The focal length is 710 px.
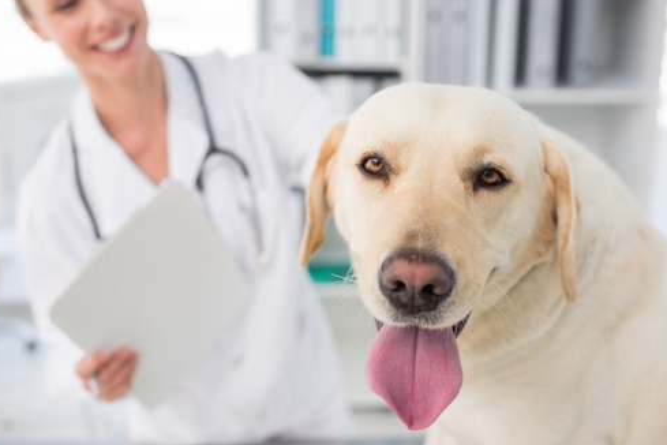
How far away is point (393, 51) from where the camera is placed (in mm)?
2361

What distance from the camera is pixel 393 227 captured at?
0.60 m

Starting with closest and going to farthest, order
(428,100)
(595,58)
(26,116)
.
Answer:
(428,100) < (26,116) < (595,58)

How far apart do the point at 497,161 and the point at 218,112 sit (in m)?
0.74

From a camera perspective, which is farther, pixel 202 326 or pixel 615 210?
pixel 202 326

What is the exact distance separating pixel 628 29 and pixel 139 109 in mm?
1942

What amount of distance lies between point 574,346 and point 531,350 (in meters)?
0.04

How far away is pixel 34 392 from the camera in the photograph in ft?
9.50

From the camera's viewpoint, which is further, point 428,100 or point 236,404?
point 236,404

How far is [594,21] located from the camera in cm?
235

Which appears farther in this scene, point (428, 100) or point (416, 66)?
point (416, 66)

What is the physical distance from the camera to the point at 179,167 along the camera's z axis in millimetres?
1212

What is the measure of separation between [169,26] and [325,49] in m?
1.15

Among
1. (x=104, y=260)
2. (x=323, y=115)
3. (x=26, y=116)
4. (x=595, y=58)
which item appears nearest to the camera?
(x=104, y=260)

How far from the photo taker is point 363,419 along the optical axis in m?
2.57

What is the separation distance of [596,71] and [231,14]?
5.23 feet

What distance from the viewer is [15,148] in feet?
6.71

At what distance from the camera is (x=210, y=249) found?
1116mm

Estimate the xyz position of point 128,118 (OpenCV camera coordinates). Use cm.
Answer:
(-35, -18, 125)

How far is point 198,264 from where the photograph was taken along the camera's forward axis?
112 cm

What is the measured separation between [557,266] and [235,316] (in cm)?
63

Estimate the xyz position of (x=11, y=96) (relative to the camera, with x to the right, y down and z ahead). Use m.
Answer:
(-0.91, -0.36, 2.06)

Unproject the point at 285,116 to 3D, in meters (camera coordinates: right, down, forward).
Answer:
(-0.08, -0.19, 1.28)
